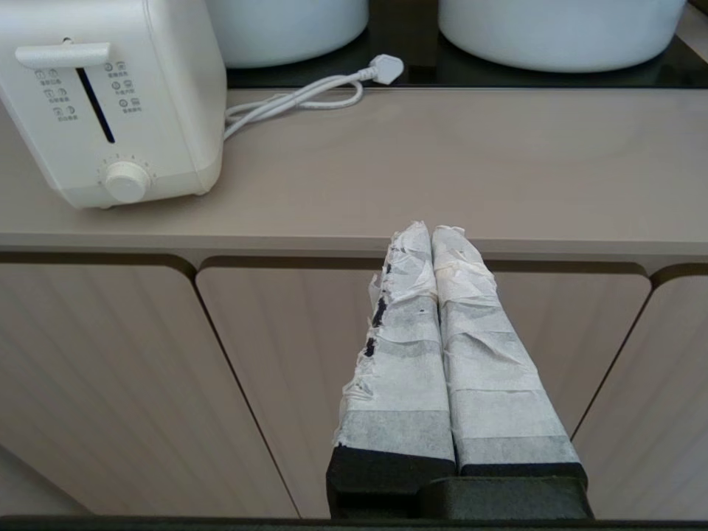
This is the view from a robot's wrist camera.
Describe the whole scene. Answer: A white toaster stands at the left of a beige counter, its white cord and plug lying beside it. Behind it, the lower parts of two white rounded containers rest on a glossy black surface. Below the counter are pale cabinet doors, and a gripper's two fingers, wrapped in worn whitish tape, reach up from the bottom.
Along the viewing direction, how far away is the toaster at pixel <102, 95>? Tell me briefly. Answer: Roughly 0.350 m from the viewpoint.
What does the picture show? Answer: A gripper with tape-wrapped fingers points toward a kitchen counter holding a white toaster, with two white pots or similar containers behind it.
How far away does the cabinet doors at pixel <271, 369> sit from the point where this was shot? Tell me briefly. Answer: It's 0.542 m away.
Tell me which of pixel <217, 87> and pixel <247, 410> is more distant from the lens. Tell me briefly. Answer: Probably pixel <247, 410>.
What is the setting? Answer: It looks like a kitchen, with a plain beige countertop above pale cabinets.
